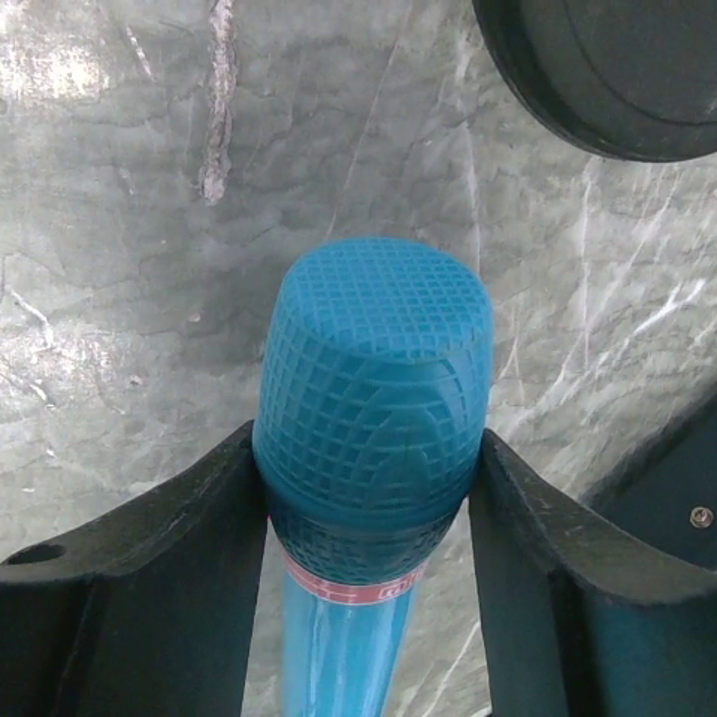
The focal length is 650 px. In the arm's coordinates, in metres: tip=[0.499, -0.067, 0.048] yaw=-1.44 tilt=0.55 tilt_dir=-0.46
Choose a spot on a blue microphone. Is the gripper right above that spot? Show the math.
Blue microphone: pixel (369, 421)
Going straight down, the gripper lands at: (375, 438)
Gap right in the image ≈ -0.010 m
Gap up in the image ≈ 0.024 m
Image right, in the arm's axes = (cos(yaw), sin(yaw)) = (cos(-1.44), sin(-1.44)) = (0.130, -0.991)
Image up, in the arm's axes = (-sin(yaw), cos(yaw)) = (0.991, 0.130)
Move = gap right × image right + gap up × image up = -0.010 × (0.130, -0.991) + 0.024 × (0.991, 0.130) = (0.022, 0.013) m
New position = tip + move = (0.499, -0.067) + (0.022, 0.013) = (0.521, -0.054) m
Length of the move = √(0.022² + 0.013²) = 0.026 m
Lined up (within 0.02 m)? 0.026 ≥ 0.02, so no
